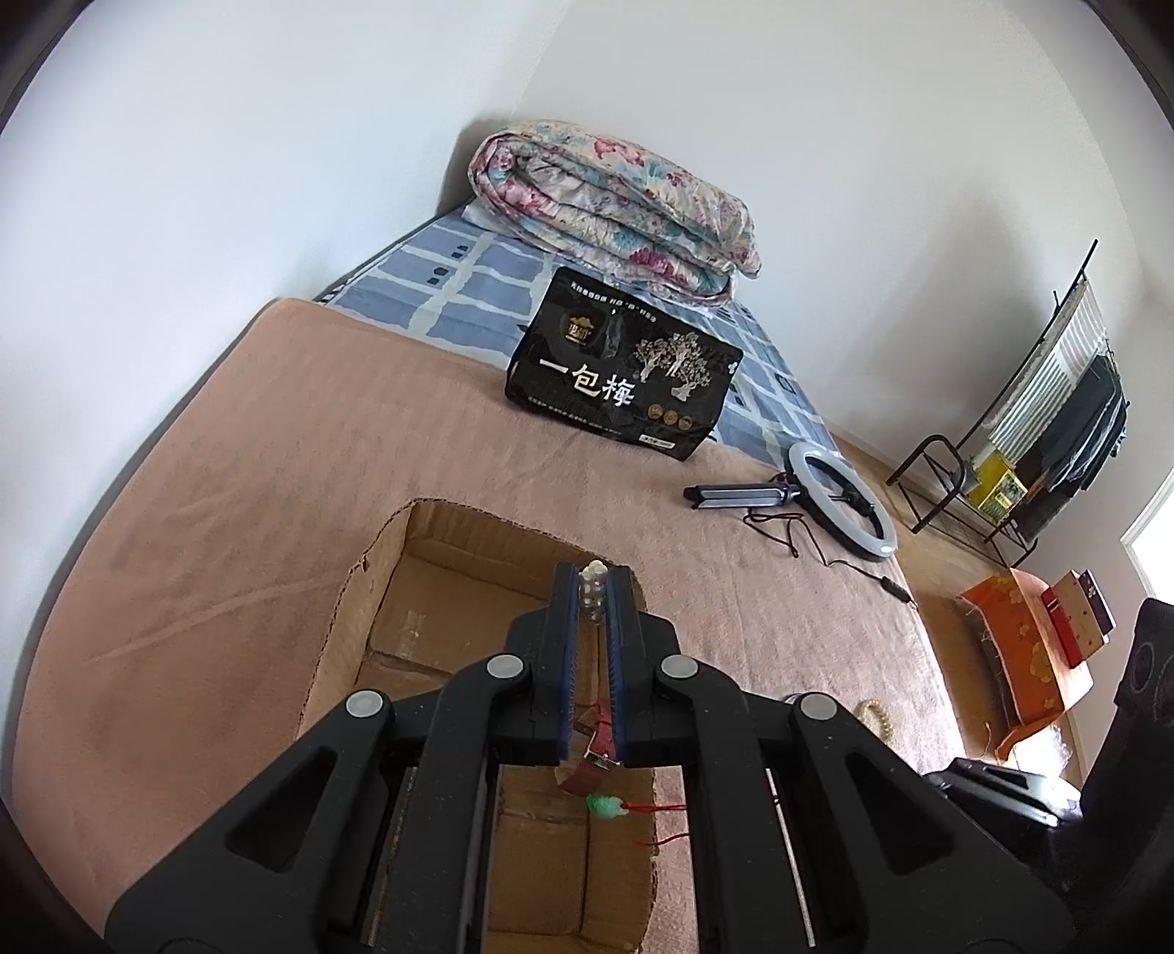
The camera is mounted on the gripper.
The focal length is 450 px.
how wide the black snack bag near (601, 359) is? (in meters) My estimate is 0.15 m.
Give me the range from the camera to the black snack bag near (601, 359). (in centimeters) Approximately 46 cm.
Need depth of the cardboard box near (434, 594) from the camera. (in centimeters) Looks like 28 cm.
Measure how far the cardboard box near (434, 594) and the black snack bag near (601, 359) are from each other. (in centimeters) Close to 29 cm.
